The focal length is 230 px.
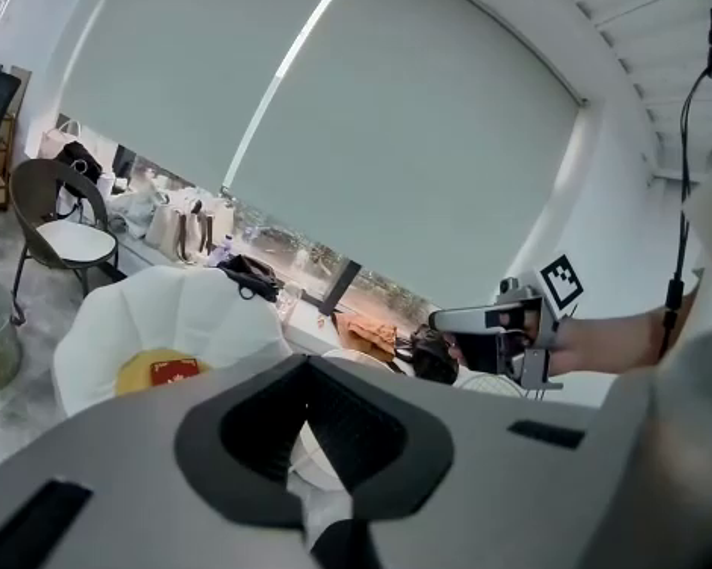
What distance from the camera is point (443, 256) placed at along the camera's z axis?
4.397 feet

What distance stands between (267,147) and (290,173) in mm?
181

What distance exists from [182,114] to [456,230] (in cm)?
169.0

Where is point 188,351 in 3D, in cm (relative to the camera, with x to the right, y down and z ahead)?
(-68.0, 31.0, 79.6)

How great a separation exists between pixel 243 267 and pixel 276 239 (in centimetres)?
75.9

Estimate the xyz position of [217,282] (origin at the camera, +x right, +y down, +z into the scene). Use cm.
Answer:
(-56.4, 0.4, 83.2)

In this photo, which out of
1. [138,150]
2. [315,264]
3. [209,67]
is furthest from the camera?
[315,264]

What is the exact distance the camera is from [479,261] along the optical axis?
1397 millimetres

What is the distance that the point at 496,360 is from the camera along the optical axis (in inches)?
11.69

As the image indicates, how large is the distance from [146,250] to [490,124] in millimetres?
2029

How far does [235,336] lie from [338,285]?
2.225 feet

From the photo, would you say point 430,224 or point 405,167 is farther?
point 430,224

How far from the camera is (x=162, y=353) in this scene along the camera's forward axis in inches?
28.06

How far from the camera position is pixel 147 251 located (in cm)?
86.5

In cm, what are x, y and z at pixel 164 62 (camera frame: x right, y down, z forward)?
(-102.8, -124.3, 62.7)

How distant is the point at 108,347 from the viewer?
50.1cm

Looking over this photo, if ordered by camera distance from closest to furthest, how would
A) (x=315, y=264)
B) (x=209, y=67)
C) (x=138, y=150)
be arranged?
(x=209, y=67) < (x=138, y=150) < (x=315, y=264)

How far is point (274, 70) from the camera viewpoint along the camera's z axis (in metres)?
0.797

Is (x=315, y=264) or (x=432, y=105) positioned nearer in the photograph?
(x=432, y=105)

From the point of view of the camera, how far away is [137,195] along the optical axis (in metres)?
0.775

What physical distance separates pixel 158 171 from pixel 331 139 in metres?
1.416

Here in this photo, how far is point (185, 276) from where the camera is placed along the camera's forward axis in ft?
2.559

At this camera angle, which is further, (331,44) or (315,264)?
(315,264)
